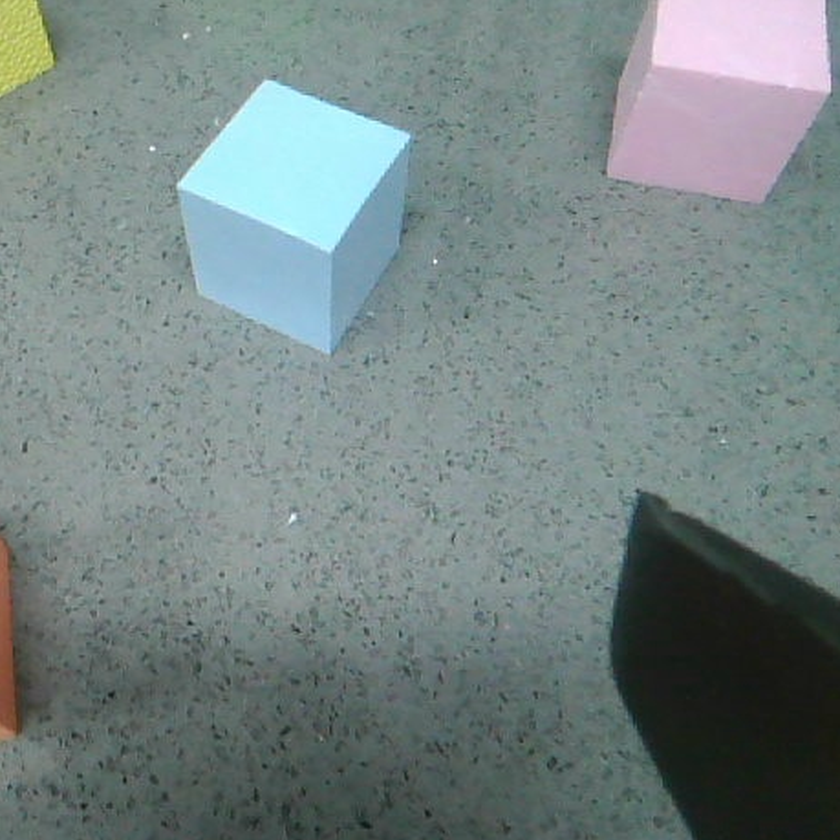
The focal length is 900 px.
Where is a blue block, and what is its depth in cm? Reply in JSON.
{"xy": [293, 200], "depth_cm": 29.6}
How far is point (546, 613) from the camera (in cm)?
28.2
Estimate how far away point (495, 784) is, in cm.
25.7
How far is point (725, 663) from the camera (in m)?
0.081
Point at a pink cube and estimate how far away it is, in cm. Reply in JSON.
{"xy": [727, 72], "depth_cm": 32.4}
